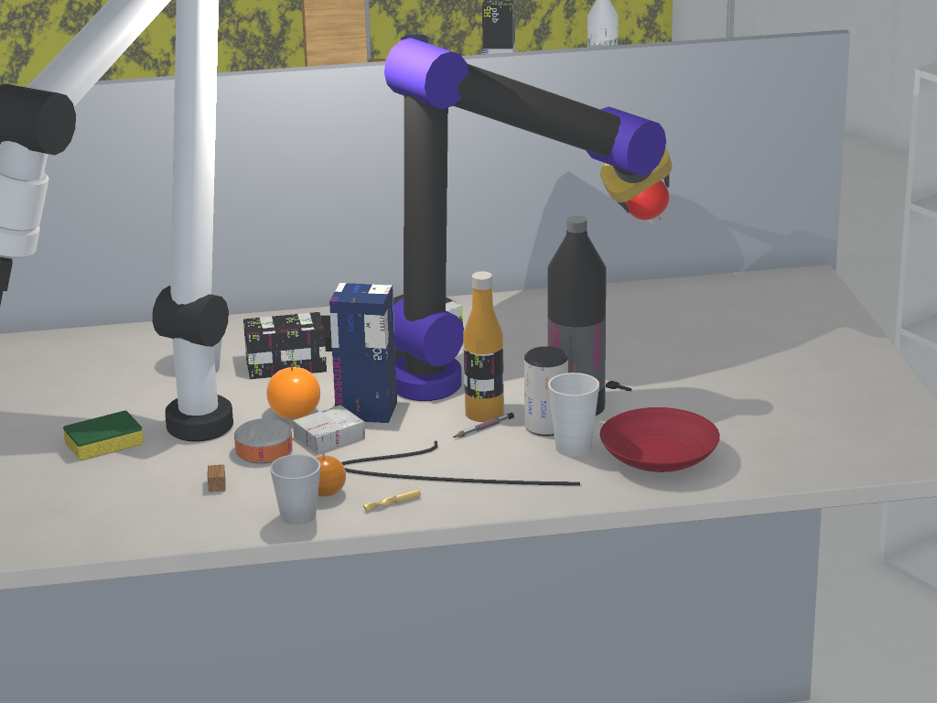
[request] Compute the depth of the sponge at (x=102, y=435) in camera coordinates. Use centimetres. No need to be exact. Don't use digits.
[reply] three hundred fourteen centimetres
[request] Let me know the depth of the box at (x=364, y=350). Use centimetres. No need to be exact. Don't use digits.
[reply] three hundred seventeen centimetres
[request] How far from the surface at (x=291, y=332) is the box at (x=364, y=350) (centimetres)? No need to be exact. Don't use digits.
[reply] twenty-one centimetres
[request] How far back from the lens is the bottle at (x=483, y=354) (centimetres)? No need to be exact. Don't use digits.
[reply] three hundred sixteen centimetres
[request] Say whether the surface at (x=785, y=566) is located less than 500 centimetres from the camera that shot this.
[reply] yes
[request] distance camera the surface at (x=660, y=12)
Use centimetres. No need to be exact. Don't use digits.
[reply] seven hundred fifty-three centimetres
[request] Of the two, the surface at (x=228, y=664) and the surface at (x=597, y=397), which one is farther back?
[reply] the surface at (x=228, y=664)
